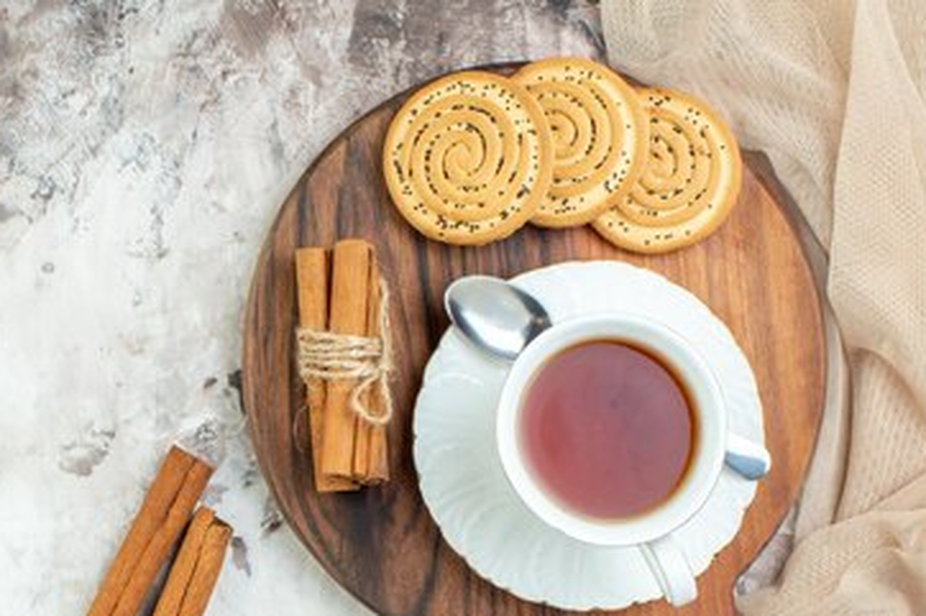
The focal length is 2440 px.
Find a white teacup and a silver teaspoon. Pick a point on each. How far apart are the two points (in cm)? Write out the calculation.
White teacup: pixel (697, 469), depth: about 94.8 cm
Silver teaspoon: pixel (494, 315), depth: about 96.9 cm
Difference across the image: about 9.8 cm
Depth difference = 96.9 - 94.8 = 2.1 cm
Straight-line distance = sqrt(difference across the image^2 + depth difference^2) = sqrt(9.8^2 + 2.1^2) = 10.0 cm
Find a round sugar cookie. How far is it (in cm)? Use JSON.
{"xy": [466, 159], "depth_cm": 99.3}
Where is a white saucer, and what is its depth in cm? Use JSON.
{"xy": [487, 484], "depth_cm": 97.7}
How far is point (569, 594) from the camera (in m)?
0.98
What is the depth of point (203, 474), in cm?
104.5
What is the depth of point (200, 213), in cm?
107.5
